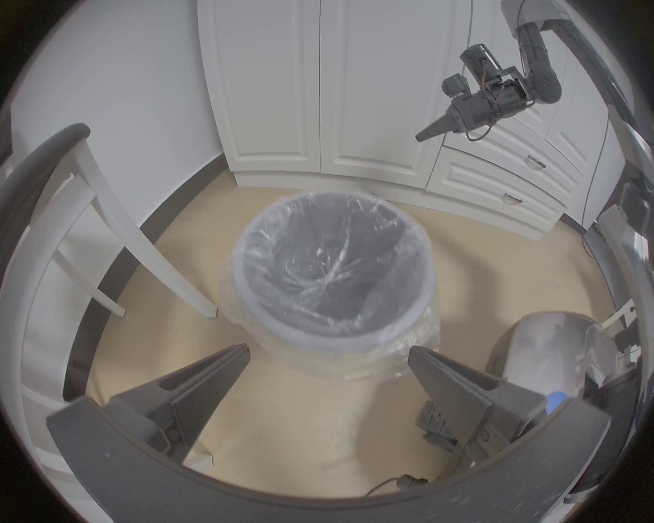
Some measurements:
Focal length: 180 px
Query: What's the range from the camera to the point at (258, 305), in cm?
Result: 14.9 cm
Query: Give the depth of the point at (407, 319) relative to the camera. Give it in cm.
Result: 14.3 cm
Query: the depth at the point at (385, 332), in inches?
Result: 5.3 in
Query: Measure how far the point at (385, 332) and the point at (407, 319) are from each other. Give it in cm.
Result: 2.6 cm
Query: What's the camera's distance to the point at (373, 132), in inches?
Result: 18.5 in
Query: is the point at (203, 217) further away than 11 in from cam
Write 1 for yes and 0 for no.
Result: 1
